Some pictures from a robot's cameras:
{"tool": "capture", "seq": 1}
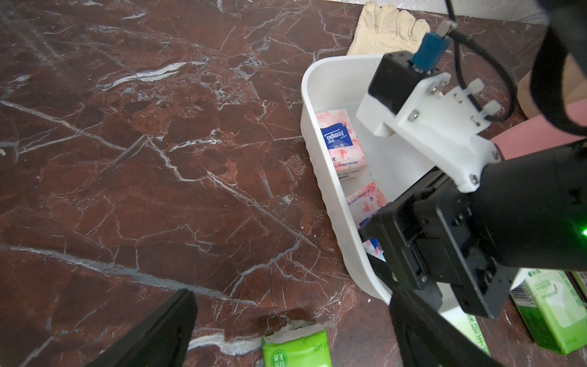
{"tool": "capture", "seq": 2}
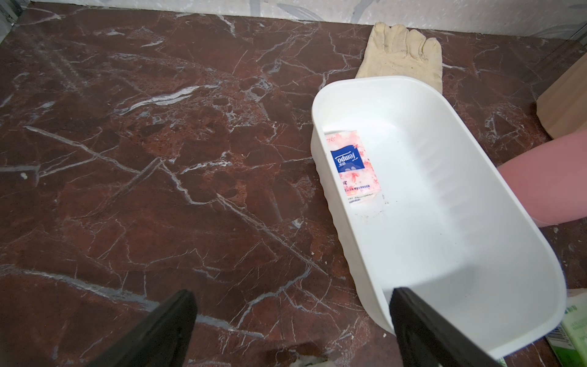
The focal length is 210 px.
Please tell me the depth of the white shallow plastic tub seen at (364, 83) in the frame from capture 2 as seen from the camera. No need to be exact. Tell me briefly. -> Depth: 0.23 m.
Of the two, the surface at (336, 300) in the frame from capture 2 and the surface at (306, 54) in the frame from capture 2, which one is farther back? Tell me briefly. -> I'd go with the surface at (306, 54) in the frame from capture 2.
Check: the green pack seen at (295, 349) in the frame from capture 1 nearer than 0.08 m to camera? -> No.
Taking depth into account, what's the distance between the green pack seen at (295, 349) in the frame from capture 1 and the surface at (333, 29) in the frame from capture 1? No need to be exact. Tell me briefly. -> Best guess: 0.43 m.
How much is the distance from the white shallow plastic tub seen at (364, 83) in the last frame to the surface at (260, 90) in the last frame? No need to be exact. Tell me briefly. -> Just about 0.14 m.
